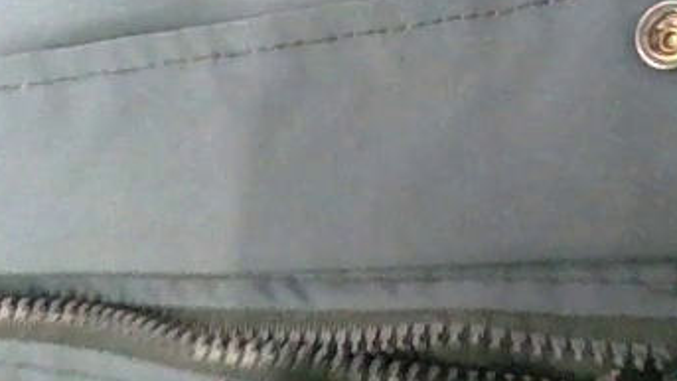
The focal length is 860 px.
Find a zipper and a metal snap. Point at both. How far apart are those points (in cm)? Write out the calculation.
Zipper: pixel (464, 366), depth ~ 14.9 cm
Metal snap: pixel (674, 30), depth ~ 13.5 cm
Gap across the image ~ 6.3 cm
Depth gap = 14.9 - 13.5 = 1.4 cm
Straight-line distance = sqrt(gap across the image**2 + depth gap**2) = sqrt(6.3**2 + 1.4**2) = 6.5 cm
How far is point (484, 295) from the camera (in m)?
0.15
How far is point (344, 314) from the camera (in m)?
0.15
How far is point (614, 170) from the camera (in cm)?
13.8
